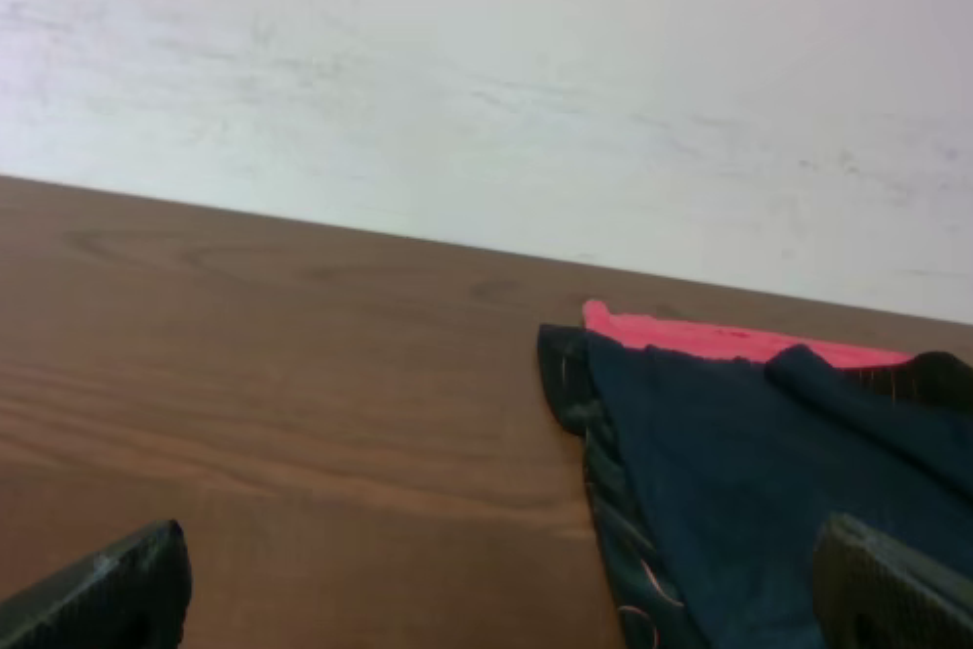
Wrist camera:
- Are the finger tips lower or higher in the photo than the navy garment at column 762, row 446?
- The finger tips are lower in the photo.
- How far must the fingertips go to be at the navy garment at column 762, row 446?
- 32.8 cm from the fingertips.
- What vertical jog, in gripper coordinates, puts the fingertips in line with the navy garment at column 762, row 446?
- You'd move 14.5 cm down.
